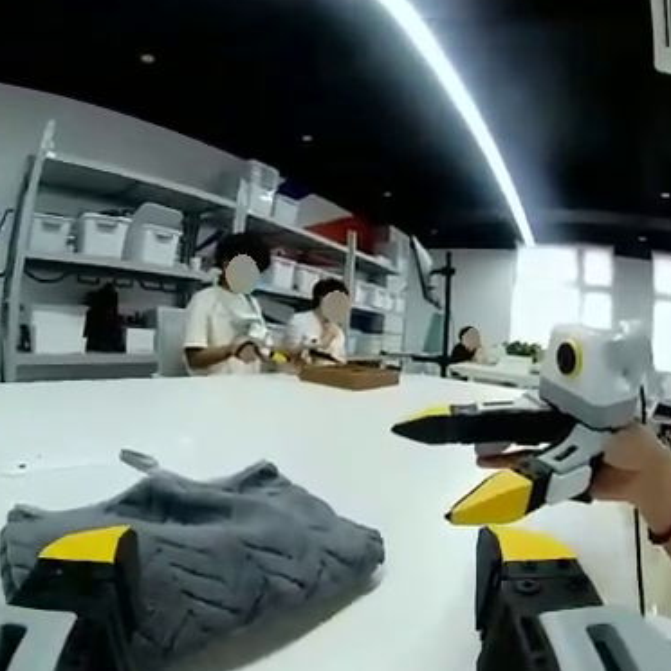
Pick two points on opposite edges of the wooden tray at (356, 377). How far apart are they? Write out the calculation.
Real size ≈ 37.7 cm
Opposite edges: (300, 372), (397, 382)
Size in pixels = √((397 − 300)² + (382 − 372)²) = 98 px
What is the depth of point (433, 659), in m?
0.169
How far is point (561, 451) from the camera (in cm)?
19.9
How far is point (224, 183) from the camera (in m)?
3.017
